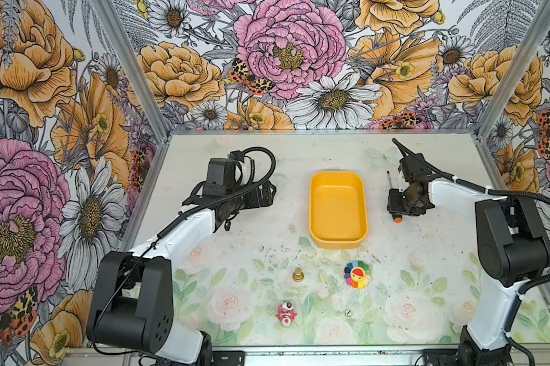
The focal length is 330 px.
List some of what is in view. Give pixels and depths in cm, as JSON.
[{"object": "pink white small toy", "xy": [285, 314], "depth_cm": 78.8}, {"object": "multicolour round toy", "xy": [357, 275], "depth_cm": 88.3}]
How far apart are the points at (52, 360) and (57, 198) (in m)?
0.355
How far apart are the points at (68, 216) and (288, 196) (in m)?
0.576
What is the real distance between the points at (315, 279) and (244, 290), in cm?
18.5
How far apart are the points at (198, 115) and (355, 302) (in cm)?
83.4
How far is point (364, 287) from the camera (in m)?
0.874
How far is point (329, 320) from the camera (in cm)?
82.6
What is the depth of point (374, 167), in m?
1.153
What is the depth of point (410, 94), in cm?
115.7
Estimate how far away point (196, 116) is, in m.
1.232
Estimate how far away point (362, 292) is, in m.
0.869
